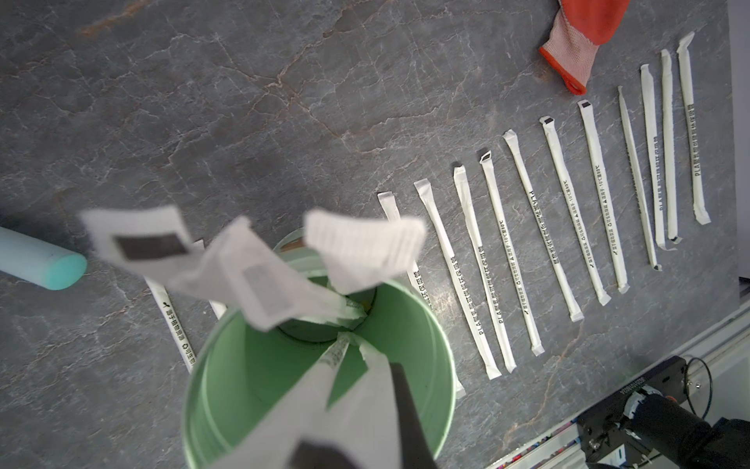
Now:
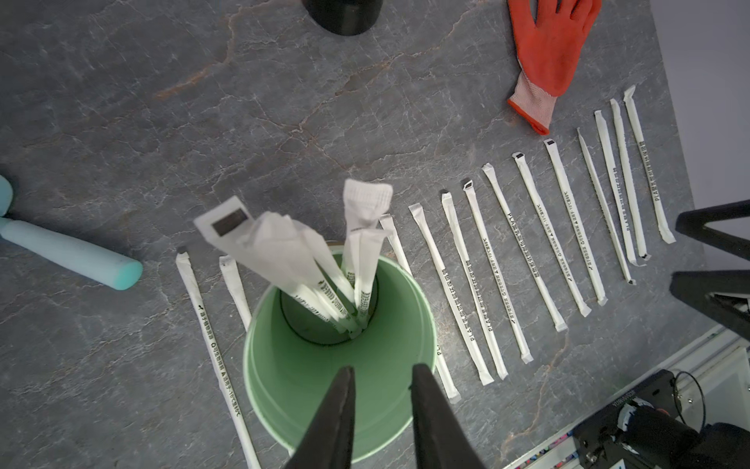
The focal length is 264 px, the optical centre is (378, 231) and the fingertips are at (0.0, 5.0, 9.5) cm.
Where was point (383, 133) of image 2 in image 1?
[385, 89]
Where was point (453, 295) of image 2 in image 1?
[462, 286]
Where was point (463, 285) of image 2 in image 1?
[474, 274]
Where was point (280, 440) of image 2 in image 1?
out of view
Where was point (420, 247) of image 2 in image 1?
[426, 231]
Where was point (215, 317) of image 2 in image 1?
[185, 314]
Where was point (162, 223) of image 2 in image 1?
[108, 204]
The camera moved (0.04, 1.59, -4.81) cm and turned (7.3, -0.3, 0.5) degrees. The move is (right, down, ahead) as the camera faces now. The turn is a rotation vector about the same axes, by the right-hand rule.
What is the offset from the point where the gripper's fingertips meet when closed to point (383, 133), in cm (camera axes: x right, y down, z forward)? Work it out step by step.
Match in image 1: (385, 89)
Lens distortion: small
Without the rotation = (385, 89) rotated by (-7.3, 0.3, -0.5) degrees = (385, 130)
Parallax in y = 130 - 133 = -3 px, too small to triangulate
Depth ≈ 30.9 cm
Right of the camera ≈ 0.7 cm
Down from the camera ≈ -10.7 cm
Offset = (right, down, depth) - fingertips = (0.7, -10.7, 30.9) - (0.0, 5.0, 9.5) = (0.7, -15.7, 21.4) cm
Would closing now pinch that exact spot? no
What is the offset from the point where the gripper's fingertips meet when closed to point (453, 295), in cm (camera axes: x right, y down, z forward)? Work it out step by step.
Match in image 1: (462, 286)
Lens distortion: small
Without the rotation = (462, 286) rotated by (-7.3, 0.3, -0.5) degrees = (467, 322)
Parallax in y = 322 - 295 = 27 px
Pixels from centre = 322 - 231 = 91 px
Depth = (focal length * move down - pixels from centre * move ahead) / parallax = (264 * 1.59 - 91 * (-4.81)) / 27 = (419.76 - (-437.71)) / 27 = 857.47 / 27 = 31.8 cm
Right of the camera ≈ 9.0 cm
Down from the camera ≈ 7.2 cm
Offset = (right, down, depth) - fingertips = (9.0, 7.2, 31.8) - (0.0, 5.0, 9.5) = (9.0, 2.2, 22.3) cm
Would closing now pinch that exact spot? no
